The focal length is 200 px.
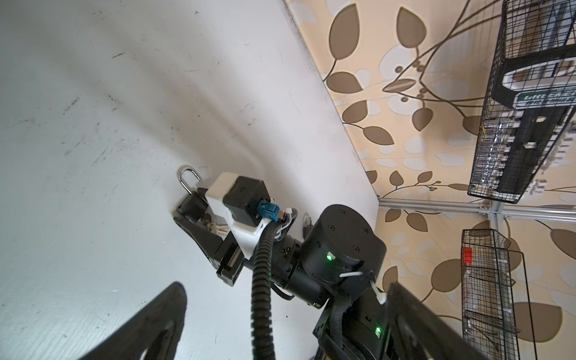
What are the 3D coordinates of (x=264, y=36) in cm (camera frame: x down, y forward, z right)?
(-25.6, 38.3, -4.4)

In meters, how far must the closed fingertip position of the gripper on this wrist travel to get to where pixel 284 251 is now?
0.144

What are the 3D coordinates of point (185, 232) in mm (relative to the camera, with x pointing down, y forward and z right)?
(67, 270, -137)

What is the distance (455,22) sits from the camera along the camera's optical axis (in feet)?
1.271

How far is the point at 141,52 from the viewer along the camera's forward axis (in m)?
0.232

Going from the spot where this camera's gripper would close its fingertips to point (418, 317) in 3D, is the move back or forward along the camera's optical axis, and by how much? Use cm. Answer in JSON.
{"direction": "back", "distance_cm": 2.3}

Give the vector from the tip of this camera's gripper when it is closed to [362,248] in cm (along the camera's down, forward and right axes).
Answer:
(0.9, 9.3, 7.0)

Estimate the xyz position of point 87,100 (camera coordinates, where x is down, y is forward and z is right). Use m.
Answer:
(-0.073, 0.197, -0.198)

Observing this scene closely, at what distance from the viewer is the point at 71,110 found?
0.189 metres

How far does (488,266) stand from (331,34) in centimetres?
85.7

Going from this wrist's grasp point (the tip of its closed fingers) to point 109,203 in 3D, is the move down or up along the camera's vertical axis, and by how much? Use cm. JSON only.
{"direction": "up", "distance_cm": 2.7}

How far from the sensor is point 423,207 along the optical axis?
0.902 meters

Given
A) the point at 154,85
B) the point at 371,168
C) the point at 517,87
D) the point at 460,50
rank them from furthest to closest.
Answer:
the point at 371,168 > the point at 460,50 > the point at 517,87 > the point at 154,85

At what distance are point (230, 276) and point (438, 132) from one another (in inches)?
26.77

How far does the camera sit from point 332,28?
469 mm

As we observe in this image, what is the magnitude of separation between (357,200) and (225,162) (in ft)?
1.879

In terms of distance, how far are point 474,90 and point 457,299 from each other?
665 millimetres

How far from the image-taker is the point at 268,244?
0.142m

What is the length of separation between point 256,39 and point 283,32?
0.090m

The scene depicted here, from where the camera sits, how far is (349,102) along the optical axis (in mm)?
621

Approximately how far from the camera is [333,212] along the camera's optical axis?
0.205 metres

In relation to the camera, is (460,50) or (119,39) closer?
(119,39)

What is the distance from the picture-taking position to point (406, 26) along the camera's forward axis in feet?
1.379

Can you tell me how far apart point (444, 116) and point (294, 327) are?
25.19 inches

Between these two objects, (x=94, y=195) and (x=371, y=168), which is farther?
(x=371, y=168)

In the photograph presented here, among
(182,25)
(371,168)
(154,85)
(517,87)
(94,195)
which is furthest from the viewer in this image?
(371,168)
